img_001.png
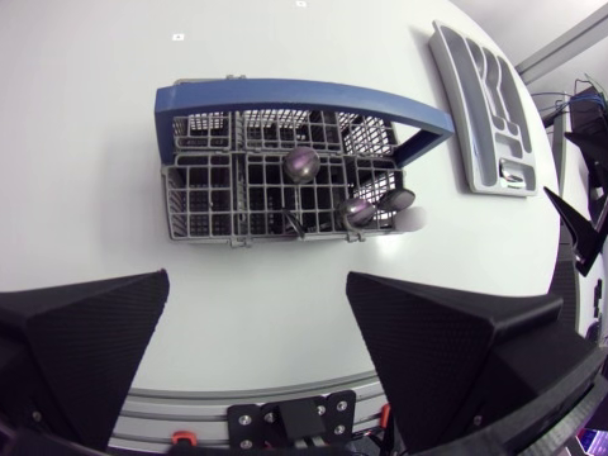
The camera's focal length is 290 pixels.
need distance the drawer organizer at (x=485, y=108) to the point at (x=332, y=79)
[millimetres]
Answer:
About 327 millimetres.
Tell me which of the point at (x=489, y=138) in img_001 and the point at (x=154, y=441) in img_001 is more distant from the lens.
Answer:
The point at (x=489, y=138) in img_001.
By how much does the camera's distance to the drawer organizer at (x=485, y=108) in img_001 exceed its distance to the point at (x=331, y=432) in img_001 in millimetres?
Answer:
About 151 millimetres.
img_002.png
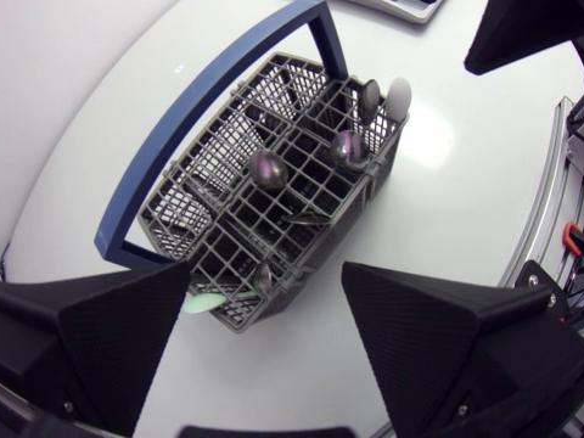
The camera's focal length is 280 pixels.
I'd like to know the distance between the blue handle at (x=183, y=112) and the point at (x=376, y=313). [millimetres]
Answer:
About 121 millimetres.
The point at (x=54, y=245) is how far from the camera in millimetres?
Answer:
About 427 millimetres.
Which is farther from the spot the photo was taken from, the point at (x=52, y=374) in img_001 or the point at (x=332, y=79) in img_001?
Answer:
The point at (x=332, y=79) in img_001.
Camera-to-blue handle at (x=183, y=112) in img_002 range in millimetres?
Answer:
About 120 millimetres.
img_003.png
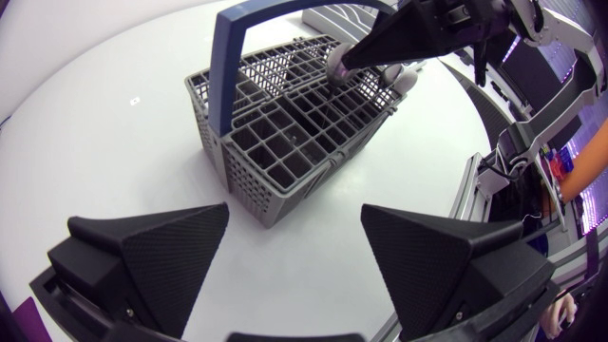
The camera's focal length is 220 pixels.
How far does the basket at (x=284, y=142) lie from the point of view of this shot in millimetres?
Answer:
About 170 millimetres.
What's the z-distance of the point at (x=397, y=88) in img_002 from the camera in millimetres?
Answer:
About 177 millimetres.
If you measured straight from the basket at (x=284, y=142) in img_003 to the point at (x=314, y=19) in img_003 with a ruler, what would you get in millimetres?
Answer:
About 511 millimetres.
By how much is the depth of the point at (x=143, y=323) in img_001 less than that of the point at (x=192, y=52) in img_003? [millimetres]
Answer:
308 millimetres.
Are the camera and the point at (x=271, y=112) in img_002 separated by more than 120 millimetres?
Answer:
Yes.
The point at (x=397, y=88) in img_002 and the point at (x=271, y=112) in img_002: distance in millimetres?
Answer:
About 107 millimetres.
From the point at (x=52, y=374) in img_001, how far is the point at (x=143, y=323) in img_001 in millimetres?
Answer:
About 44 millimetres.
